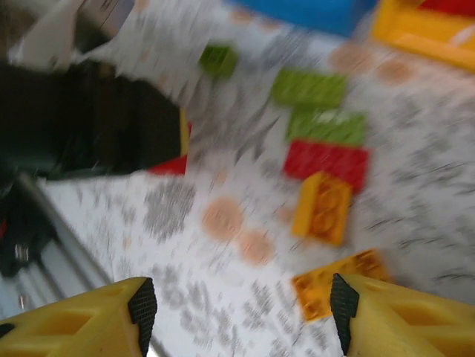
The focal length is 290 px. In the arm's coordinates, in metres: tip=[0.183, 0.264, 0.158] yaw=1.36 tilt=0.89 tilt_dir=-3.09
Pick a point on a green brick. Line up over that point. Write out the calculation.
Green brick: at (334, 126)
Where the gripper would land: (298, 295)
Error right in the image ≈ 0.043 m
Error up in the image ≈ 0.133 m
Image right, in the arm's axes = (cos(yaw), sin(yaw)) = (cos(1.36), sin(1.36)) = (0.209, 0.978)
Image up, in the arm's axes = (-sin(yaw), cos(yaw)) = (-0.978, 0.209)
Move = error right · image right + error up · image up = 0.043 · (0.209, 0.978) + 0.133 · (-0.978, 0.209) = (-0.121, 0.070) m
Goal = tip + move = (0.183, 0.264) + (-0.121, 0.070) = (0.062, 0.334) m
Length of the move = √((-0.121)² + 0.070²) = 0.140 m
Lined up already (within 0.02 m)? 0.140 ≥ 0.02, so no
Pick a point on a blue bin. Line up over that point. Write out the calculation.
Blue bin: at (334, 16)
Where the gripper would land: (298, 295)
Error right in the image ≈ 0.057 m
Error up in the image ≈ 0.216 m
Image right, in the arm's axes = (cos(yaw), sin(yaw)) = (cos(1.36), sin(1.36)) = (0.209, 0.978)
Image up, in the arm's axes = (-sin(yaw), cos(yaw)) = (-0.978, 0.209)
Move = error right · image right + error up · image up = 0.057 · (0.209, 0.978) + 0.216 · (-0.978, 0.209) = (-0.199, 0.101) m
Goal = tip + move = (0.183, 0.264) + (-0.199, 0.101) = (-0.016, 0.365) m
Length of the move = √((-0.199)² + 0.101²) = 0.223 m
Lined up already (within 0.02 m)? 0.223 ≥ 0.02, so no
